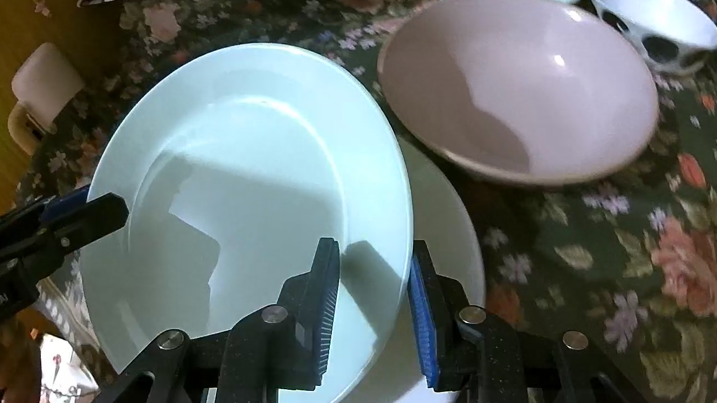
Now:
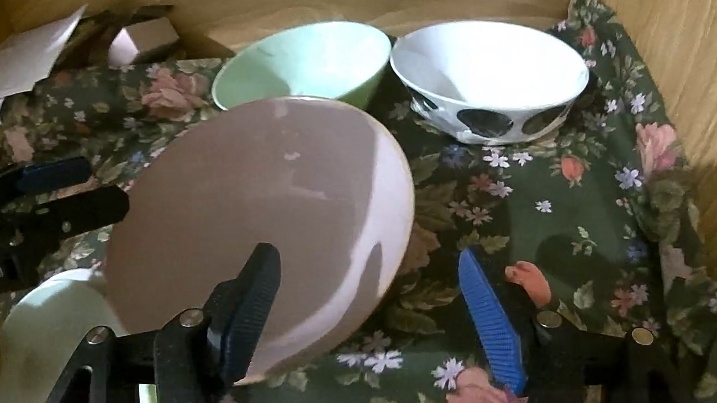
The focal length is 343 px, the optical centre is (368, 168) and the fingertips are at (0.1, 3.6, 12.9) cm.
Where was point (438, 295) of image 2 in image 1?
[641, 165]
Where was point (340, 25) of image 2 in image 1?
out of view
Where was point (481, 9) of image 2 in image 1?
out of view
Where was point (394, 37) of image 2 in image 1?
out of view
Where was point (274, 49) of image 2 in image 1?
out of view
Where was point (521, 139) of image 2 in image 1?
[675, 71]
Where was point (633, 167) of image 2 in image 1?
out of view
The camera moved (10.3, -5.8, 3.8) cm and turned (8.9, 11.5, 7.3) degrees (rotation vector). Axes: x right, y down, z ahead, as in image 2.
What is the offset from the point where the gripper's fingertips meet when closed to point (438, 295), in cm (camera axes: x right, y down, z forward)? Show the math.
Match in image 1: (641, 165)
Lens distortion: too large to triangulate
Depth: about 16.0 cm
Right of the camera: about 3.5 cm
Down from the camera: about 6.4 cm
Offset = (right, down, depth) - fingertips = (3.5, 6.4, 16.0) - (0.1, 3.6, 12.9) = (3.4, 2.8, 3.1) cm
Between the fingers? no
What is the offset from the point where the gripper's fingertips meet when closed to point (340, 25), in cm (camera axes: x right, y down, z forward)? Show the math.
Match in image 1: out of view, so can't triangulate
Depth: about 29.7 cm
Right of the camera: about -2.6 cm
Down from the camera: about -13.3 cm
Offset = (right, down, depth) - fingertips = (-2.6, -13.3, 29.7) - (0.1, 3.6, 12.9) = (-2.7, -16.9, 16.8) cm
Between the fingers? no
